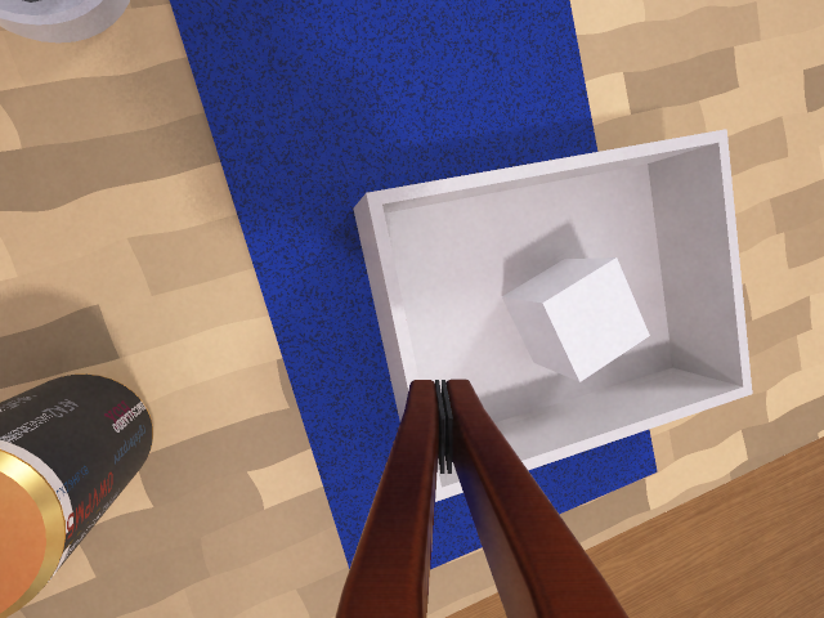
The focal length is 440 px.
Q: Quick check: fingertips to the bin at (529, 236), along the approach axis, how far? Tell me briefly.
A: I'd say 169 mm.
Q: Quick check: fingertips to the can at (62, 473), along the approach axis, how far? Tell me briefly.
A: I'd say 7 mm.
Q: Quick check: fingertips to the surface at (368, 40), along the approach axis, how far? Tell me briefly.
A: I'd say 167 mm.
